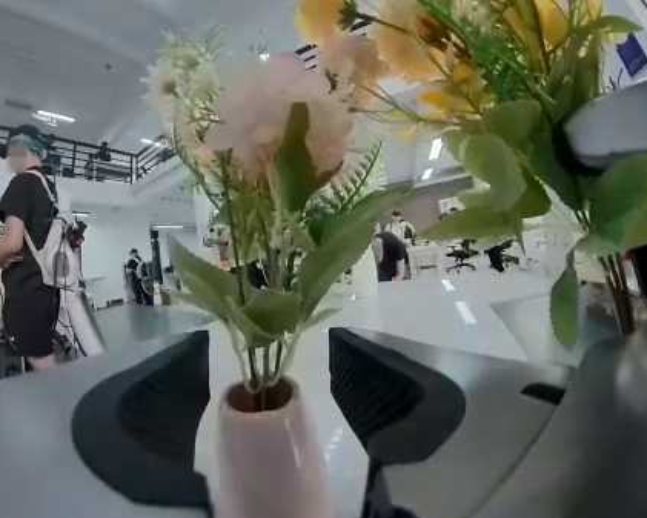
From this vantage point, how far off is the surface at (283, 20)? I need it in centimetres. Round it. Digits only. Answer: 294
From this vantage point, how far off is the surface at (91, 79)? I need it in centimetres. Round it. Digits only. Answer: 237
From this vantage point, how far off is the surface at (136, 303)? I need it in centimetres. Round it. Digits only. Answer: 370
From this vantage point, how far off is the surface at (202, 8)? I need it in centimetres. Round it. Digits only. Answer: 229
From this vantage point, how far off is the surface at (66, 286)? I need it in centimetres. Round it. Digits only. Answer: 57
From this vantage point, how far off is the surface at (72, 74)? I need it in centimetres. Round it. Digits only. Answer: 202
